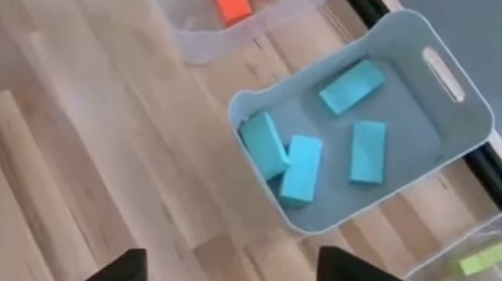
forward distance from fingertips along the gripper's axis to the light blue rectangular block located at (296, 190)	0.31 m
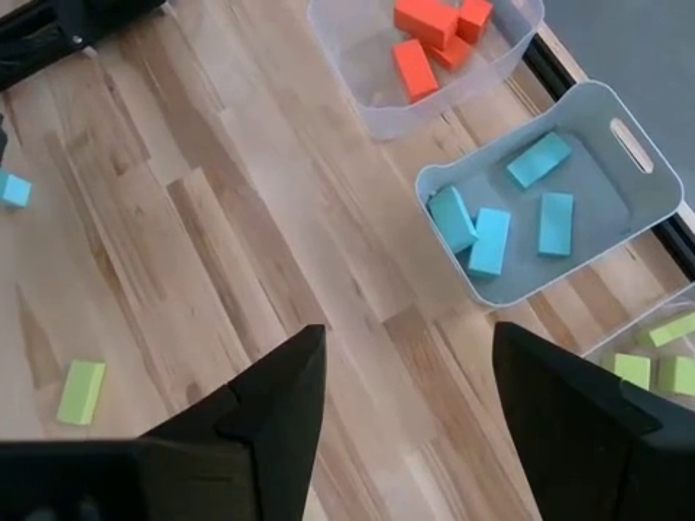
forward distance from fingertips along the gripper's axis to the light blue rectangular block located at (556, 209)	0.35 m
